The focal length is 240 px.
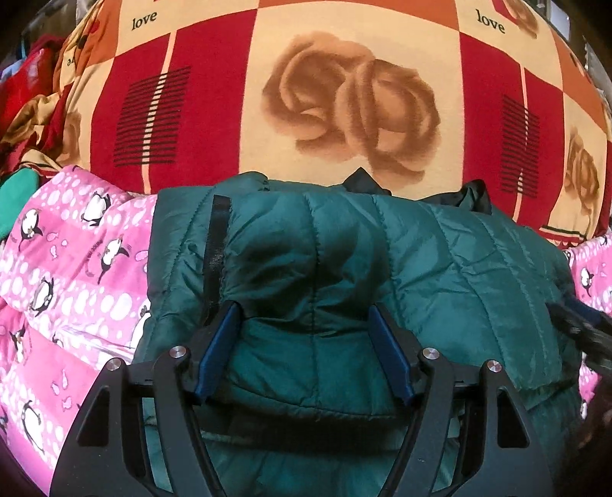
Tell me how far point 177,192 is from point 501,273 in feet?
0.789

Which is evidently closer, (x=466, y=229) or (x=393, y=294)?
(x=393, y=294)

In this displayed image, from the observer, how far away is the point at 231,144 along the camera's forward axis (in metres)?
0.233

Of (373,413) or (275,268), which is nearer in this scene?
(373,413)

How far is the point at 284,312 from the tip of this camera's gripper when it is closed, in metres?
0.024

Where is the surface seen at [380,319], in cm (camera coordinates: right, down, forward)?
(3.4, 3.0, 9.6)

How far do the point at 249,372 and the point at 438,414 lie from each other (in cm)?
7.5

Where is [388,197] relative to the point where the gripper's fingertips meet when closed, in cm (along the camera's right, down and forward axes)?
(5.9, -7.1, 2.0)

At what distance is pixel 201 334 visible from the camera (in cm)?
8.2

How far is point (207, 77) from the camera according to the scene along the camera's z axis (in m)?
0.210

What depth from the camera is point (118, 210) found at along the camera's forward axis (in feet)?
0.701

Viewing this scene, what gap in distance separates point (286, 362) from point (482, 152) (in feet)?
1.024

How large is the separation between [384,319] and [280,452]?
7.4cm

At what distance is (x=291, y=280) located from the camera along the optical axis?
11.1cm

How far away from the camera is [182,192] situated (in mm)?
160

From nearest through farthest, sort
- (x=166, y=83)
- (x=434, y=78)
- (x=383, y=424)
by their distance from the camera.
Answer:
(x=383, y=424)
(x=434, y=78)
(x=166, y=83)

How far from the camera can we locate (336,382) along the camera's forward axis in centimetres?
8.8

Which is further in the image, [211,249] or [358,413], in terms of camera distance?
[211,249]

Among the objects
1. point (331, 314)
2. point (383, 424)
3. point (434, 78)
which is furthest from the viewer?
point (434, 78)

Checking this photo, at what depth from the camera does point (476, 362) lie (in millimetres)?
84

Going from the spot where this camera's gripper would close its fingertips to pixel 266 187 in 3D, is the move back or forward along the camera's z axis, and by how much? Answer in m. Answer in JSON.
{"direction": "forward", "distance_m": 0.067}

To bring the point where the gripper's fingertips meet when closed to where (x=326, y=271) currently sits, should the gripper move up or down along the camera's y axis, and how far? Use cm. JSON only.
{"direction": "up", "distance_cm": 2.5}

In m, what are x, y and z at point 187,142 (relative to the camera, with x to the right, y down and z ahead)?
(-0.136, -0.129, 0.234)

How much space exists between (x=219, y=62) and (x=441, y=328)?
330 mm

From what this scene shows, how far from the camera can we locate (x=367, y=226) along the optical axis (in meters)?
0.126

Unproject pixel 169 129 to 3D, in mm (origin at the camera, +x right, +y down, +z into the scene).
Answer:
(-164, -150, 229)

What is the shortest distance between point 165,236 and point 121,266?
8.2cm
